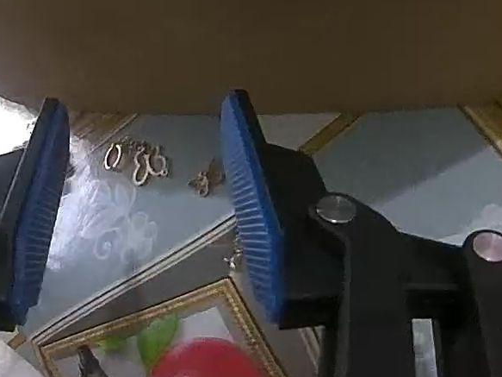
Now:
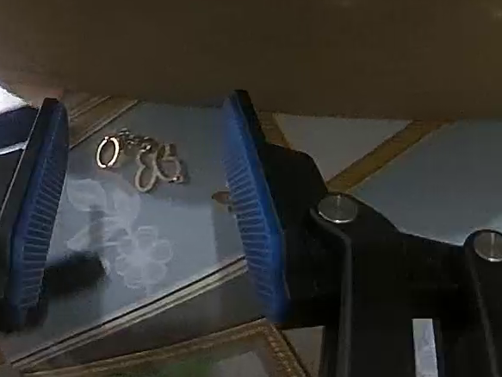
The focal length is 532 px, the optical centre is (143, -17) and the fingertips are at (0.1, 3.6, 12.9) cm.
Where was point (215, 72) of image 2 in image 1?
[198, 83]
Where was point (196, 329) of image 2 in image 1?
[172, 292]
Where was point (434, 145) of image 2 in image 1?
[358, 132]
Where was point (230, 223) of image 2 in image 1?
[202, 205]
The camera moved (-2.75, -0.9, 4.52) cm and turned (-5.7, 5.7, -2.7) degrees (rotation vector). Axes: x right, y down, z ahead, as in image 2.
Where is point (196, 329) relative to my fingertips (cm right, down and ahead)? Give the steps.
Match in image 1: (172, 292)
Lens distortion: too large to triangulate
Depth ≈ 13.5 cm
Right of the camera ≈ 1.6 cm
Down from the camera ≈ 10.4 cm
From the fingertips = (right, down, depth) - fingertips = (1.6, 10.4, 13.5) - (0.1, 3.6, 12.9) = (1.5, 6.8, 0.6) cm
Between the fingers? no
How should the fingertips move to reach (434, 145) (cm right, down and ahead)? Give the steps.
Match in image 1: (358, 132)
Lens distortion: too large to triangulate
Depth ≈ 12.5 cm
Right of the camera ≈ 8.0 cm
Down from the camera ≈ 4.4 cm
From the fingertips = (right, down, depth) - fingertips = (8.0, 4.4, 12.5) - (0.1, 3.6, 12.9) = (7.9, 0.8, -0.4) cm
Between the fingers? no
